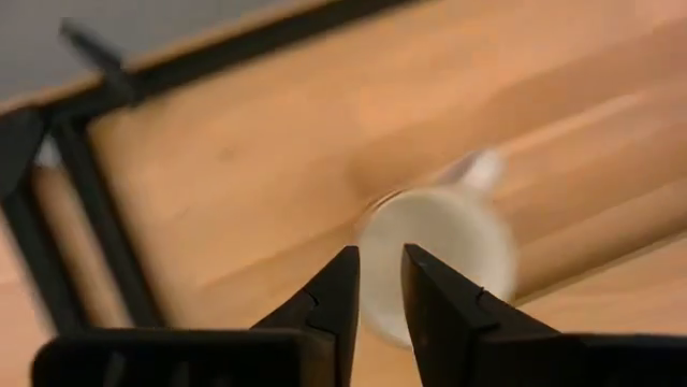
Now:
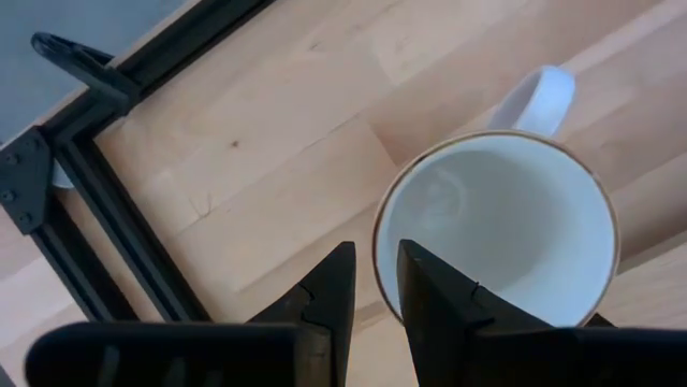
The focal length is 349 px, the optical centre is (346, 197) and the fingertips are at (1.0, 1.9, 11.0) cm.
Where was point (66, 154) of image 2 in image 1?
[59, 132]
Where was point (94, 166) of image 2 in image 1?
[84, 149]
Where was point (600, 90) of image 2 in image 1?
[522, 170]
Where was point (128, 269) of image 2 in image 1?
[90, 252]
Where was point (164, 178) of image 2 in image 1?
[150, 174]
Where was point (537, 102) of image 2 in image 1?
[470, 176]
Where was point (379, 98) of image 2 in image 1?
[354, 144]
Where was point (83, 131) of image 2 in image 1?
[82, 115]
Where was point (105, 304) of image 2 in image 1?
[58, 284]
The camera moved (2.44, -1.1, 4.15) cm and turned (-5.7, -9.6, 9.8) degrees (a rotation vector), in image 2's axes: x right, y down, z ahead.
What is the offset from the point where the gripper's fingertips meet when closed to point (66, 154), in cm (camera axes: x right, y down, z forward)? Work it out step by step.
In image 1: (59, 132)
Lens distortion: small
Without the rotation = (59, 132) rotated by (5.7, 9.6, -9.8) degrees = (134, 146)
Disparity in x = 134 - 66 = 68 px
Pixels from centre = 134 - 346 = -212 px
Depth = (focal length * move right - pixels from centre * move ahead) / disparity = (349 * 2.44 - (-212) * 4.15) / 68 = (851.56 - (-879.8)) / 68 = 1731.36 / 68 = 25.5 cm
Right of the camera ~ -20.8 cm
Down from the camera ~ -3.2 cm
From the fingertips = (right, down, depth) - fingertips = (-20.8, -3.2, 25.5) - (1.0, 1.9, 11.0) = (-21.8, -5.1, 14.5) cm
If I closed now, would that point be between the fingertips? no
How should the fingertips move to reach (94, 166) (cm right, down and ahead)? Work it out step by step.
In image 1: (84, 149)
Lens distortion: small
Without the rotation = (84, 149) rotated by (5.7, 9.6, -9.8) degrees = (157, 157)
Disparity in x = 157 - 94 = 63 px
Pixels from centre = 157 - 346 = -189 px
Depth = (focal length * move right - pixels from centre * move ahead) / disparity = (349 * 2.44 - (-189) * 4.15) / 63 = (851.56 - (-784.35)) / 63 = 1635.91 / 63 = 26.0 cm
Right of the camera ~ -19.0 cm
Down from the camera ~ -2.3 cm
From the fingertips = (right, down, depth) - fingertips = (-19.0, -2.3, 26.0) - (1.0, 1.9, 11.0) = (-20.0, -4.2, 15.0) cm
If I closed now, would that point be between the fingertips? no
